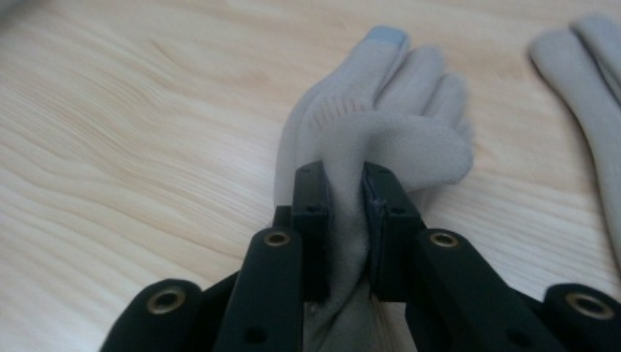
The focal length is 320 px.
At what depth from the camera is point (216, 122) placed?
0.593ft

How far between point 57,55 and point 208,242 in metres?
0.20

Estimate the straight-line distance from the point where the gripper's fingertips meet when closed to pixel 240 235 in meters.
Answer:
0.06

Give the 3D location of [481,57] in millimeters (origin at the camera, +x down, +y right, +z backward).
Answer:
(-69, 101, -187)

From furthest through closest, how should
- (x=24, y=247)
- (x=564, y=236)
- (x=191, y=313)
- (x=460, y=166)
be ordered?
1. (x=24, y=247)
2. (x=564, y=236)
3. (x=460, y=166)
4. (x=191, y=313)

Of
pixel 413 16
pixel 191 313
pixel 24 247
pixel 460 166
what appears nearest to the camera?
pixel 191 313

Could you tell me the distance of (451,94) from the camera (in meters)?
0.17

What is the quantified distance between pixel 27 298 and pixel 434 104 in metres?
0.21

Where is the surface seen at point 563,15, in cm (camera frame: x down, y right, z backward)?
(-10.0, 15.9, -19.8)

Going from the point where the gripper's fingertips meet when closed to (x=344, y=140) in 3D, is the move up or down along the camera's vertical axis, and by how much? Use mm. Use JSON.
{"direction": "up", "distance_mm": 18}

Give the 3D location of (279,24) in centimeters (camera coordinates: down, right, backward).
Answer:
(-10.5, -2.1, -22.0)

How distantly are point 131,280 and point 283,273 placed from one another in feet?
0.37

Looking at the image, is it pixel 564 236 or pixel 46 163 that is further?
pixel 46 163

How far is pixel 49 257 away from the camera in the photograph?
14.9cm

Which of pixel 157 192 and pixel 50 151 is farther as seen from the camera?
pixel 50 151

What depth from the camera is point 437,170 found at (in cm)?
11.2

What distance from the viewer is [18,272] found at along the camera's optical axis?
5.77 inches

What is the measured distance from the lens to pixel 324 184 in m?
0.09

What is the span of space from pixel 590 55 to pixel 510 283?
0.13 metres

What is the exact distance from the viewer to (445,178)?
11.2 cm

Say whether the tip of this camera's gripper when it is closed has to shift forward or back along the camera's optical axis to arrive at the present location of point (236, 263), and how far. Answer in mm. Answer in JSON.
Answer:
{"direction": "forward", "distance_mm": 27}

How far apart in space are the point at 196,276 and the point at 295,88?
0.377ft

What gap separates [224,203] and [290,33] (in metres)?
0.13

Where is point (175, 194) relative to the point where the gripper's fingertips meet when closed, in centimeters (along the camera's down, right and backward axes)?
(0.3, -7.7, -4.7)

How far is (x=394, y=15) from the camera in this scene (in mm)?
213

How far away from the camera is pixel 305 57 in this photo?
0.658ft

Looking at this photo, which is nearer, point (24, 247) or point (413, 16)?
point (24, 247)
